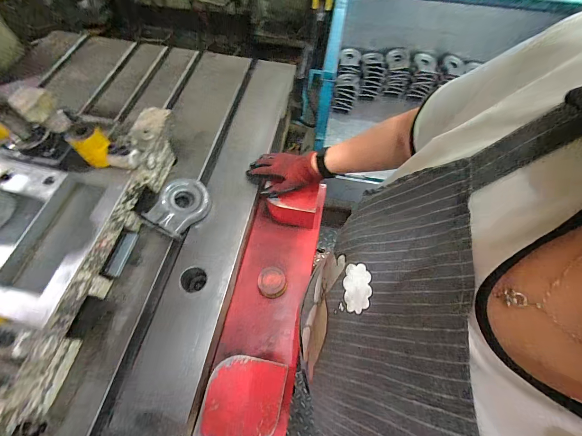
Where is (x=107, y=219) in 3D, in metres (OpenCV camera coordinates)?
(-0.327, 0.002, 0.490)

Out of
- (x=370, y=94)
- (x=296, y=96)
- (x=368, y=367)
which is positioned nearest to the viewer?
(x=368, y=367)

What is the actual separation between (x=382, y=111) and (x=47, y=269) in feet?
4.40

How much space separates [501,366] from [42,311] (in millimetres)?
553

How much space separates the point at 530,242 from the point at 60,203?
0.65m

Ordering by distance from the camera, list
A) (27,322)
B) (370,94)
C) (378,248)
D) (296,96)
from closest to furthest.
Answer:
1. (378,248)
2. (27,322)
3. (296,96)
4. (370,94)

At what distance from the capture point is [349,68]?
1.30 meters

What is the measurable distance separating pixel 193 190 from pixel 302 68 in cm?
53.4

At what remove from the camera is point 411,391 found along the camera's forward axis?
0.18 metres

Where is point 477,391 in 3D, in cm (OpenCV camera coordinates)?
(10.4, 9.7, 15.3)

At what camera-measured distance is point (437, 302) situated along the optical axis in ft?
0.64

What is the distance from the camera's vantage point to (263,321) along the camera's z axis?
0.55 meters

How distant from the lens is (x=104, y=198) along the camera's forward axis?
1.650 feet

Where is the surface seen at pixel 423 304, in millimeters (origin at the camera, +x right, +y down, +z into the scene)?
(98, 64, 204)

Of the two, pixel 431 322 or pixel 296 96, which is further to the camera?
pixel 296 96

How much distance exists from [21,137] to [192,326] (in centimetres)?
45.9

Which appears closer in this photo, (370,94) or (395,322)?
(395,322)

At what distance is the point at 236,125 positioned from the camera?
723 mm

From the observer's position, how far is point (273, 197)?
59.0 cm

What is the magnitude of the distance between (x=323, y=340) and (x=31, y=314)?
43.9 cm

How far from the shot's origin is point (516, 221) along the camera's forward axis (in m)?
0.18

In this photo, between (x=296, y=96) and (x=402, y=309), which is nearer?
(x=402, y=309)

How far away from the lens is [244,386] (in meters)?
0.43
